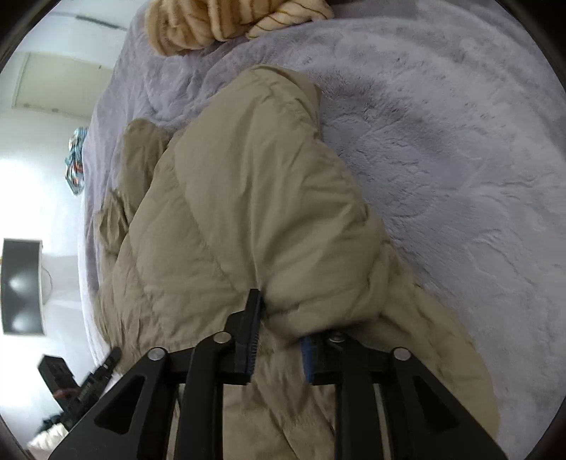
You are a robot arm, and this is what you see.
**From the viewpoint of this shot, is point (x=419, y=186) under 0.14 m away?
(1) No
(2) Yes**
(2)

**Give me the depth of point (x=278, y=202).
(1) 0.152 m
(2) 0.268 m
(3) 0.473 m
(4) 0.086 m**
(4)

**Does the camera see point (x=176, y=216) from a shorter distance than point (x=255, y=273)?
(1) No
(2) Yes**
(1)

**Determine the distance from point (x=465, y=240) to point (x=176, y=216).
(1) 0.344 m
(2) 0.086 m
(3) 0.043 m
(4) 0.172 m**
(4)

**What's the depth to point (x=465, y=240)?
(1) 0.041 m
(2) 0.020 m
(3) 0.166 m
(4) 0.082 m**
(4)

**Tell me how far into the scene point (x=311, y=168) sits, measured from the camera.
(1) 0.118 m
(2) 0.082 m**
(2)

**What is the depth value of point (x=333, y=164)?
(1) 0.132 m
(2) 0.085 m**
(2)

